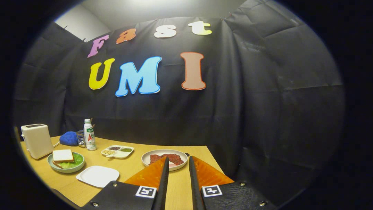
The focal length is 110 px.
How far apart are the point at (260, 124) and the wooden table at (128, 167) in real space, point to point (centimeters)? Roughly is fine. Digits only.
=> 72
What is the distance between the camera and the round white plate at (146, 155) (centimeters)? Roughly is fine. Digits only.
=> 45
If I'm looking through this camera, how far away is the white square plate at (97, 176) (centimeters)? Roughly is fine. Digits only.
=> 21
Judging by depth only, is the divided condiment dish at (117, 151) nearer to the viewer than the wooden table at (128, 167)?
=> nope
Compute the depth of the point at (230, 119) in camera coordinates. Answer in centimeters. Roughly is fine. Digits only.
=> 67
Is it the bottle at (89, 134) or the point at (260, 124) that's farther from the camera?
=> point at (260, 124)
